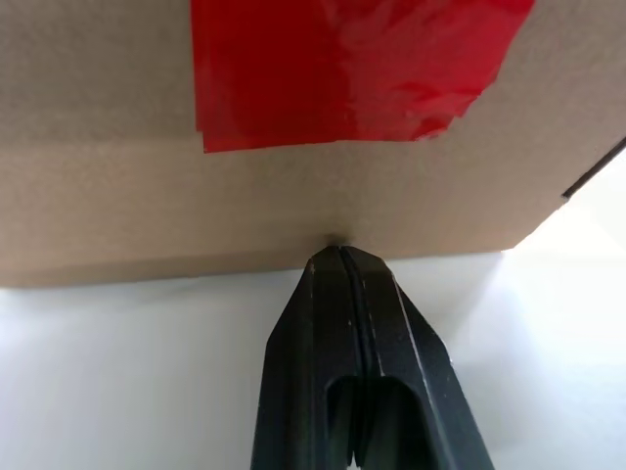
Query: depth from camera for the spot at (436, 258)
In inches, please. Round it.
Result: From the lens, the spot at (436, 258) is about 4in away.
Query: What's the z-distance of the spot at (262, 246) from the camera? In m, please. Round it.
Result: The spot at (262, 246) appears at a camera distance of 0.09m.
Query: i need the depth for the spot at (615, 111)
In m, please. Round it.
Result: The spot at (615, 111) is at a depth of 0.06m.
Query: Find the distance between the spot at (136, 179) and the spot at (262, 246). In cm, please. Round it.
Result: The distance separating the spot at (136, 179) and the spot at (262, 246) is roughly 3cm.
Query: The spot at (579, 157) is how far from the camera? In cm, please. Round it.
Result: The spot at (579, 157) is at a depth of 7cm.
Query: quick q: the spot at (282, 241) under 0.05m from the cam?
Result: no
